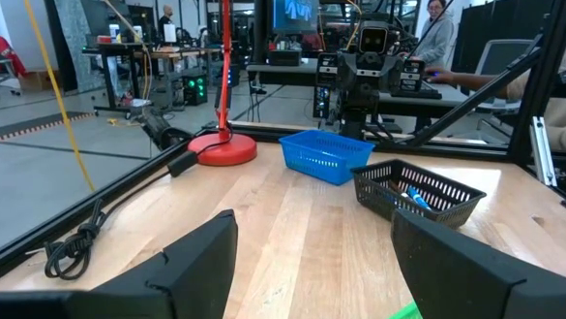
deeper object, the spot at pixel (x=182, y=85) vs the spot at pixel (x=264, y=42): The spot at pixel (x=182, y=85)
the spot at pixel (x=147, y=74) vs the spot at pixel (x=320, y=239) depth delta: 4.07 m
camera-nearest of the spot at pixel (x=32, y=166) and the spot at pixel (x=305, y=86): The spot at pixel (x=305, y=86)
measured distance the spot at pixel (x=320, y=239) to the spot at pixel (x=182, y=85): 5.04 m
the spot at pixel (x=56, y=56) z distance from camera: 5.30 m
